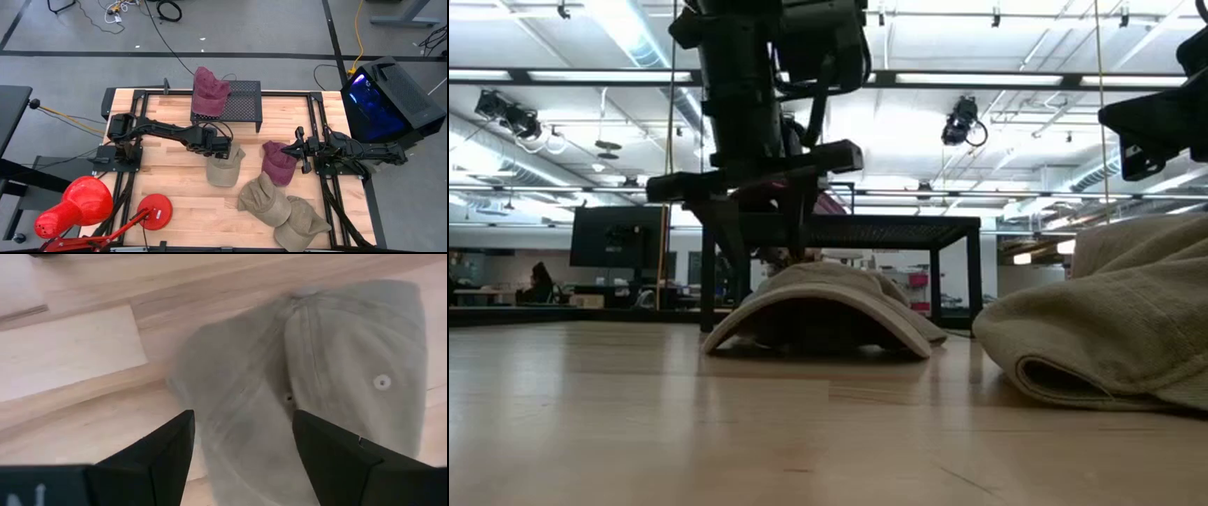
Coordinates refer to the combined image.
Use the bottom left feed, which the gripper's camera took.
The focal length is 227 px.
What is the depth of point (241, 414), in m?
0.119
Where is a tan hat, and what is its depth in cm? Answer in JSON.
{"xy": [307, 393], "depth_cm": 13.2}
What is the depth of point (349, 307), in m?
0.132
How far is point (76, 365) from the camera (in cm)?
15.3
